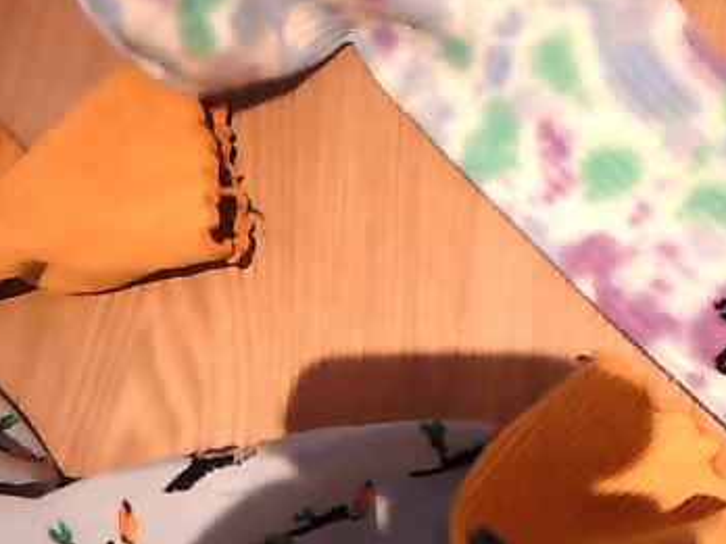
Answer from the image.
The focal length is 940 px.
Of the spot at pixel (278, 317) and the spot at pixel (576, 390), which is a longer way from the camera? The spot at pixel (278, 317).
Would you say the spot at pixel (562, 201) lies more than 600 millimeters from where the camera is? No.
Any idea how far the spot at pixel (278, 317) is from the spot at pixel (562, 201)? Around 96 millimeters.
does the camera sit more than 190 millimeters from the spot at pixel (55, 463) Yes.
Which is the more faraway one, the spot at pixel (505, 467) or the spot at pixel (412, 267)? The spot at pixel (412, 267).
